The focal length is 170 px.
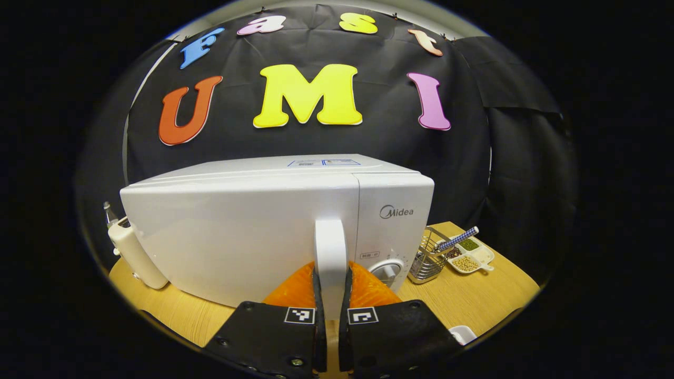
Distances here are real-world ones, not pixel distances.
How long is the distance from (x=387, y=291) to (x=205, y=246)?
15.4cm

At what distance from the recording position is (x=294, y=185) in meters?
0.110

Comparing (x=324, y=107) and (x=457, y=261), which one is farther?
(x=324, y=107)

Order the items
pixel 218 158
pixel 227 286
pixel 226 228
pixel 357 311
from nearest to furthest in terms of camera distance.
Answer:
pixel 357 311 < pixel 226 228 < pixel 227 286 < pixel 218 158

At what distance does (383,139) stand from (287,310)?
1.748ft

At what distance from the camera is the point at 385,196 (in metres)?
0.118

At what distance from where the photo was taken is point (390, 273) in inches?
5.36

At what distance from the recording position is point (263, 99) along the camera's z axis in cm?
40.9

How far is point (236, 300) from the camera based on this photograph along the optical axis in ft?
0.468

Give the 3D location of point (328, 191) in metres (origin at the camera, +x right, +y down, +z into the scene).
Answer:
(-0.005, 0.000, 0.112)

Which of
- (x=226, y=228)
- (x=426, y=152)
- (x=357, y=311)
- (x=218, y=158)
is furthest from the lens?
(x=426, y=152)

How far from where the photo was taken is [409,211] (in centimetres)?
12.5

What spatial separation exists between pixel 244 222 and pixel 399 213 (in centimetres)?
11.9

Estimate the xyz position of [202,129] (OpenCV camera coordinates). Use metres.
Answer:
(-0.422, -0.224, 0.373)

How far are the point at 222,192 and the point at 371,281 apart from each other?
0.411ft

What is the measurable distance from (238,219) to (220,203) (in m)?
0.020

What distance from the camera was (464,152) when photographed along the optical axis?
1.720 feet

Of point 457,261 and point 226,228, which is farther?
point 457,261

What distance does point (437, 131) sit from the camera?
1.657ft

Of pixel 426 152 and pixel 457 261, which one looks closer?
pixel 457 261

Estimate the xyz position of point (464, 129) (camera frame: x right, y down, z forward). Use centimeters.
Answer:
(53.8, -29.8, 50.4)

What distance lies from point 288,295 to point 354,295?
0.130ft

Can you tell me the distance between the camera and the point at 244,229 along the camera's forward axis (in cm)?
11.1
